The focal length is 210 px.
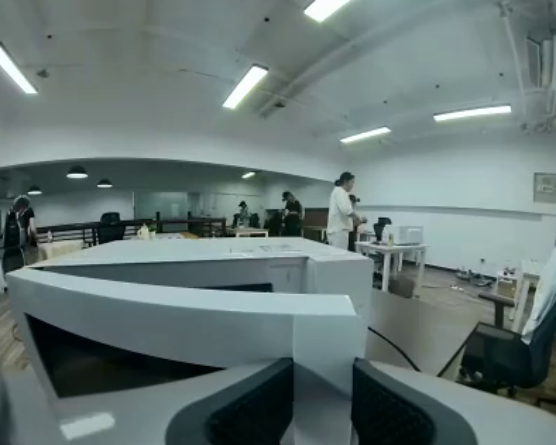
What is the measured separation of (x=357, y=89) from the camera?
3.58 meters

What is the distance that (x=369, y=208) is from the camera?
557.8 centimetres

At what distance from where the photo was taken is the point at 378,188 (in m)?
5.29

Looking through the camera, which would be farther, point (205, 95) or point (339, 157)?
point (339, 157)

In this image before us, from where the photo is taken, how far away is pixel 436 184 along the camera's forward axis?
3.98 m

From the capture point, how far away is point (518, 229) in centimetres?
247.0

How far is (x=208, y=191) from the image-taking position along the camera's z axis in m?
6.17

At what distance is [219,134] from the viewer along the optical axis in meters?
4.76

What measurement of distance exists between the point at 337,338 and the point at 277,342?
3.3 cm

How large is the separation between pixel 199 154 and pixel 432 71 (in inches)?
178.28

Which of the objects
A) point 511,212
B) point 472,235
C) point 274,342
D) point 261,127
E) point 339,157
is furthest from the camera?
point 339,157

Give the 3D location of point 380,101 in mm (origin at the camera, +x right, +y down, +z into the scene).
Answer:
(1885, -2483, 3733)

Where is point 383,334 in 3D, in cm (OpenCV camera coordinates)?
(27.9, 30.1, 48.0)

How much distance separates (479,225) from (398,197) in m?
2.04

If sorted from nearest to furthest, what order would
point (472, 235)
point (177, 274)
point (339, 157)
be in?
point (177, 274), point (472, 235), point (339, 157)

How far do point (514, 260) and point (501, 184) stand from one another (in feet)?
5.05

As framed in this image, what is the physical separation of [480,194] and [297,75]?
13.709 ft

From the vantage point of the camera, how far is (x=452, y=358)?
0.33 metres

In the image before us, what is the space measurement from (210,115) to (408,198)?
487.6cm

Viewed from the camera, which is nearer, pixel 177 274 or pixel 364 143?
pixel 177 274

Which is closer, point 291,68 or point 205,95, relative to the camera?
point 291,68

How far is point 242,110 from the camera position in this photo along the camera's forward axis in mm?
4887

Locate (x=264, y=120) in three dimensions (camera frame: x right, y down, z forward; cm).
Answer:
(-38.0, -246.7, 518.3)
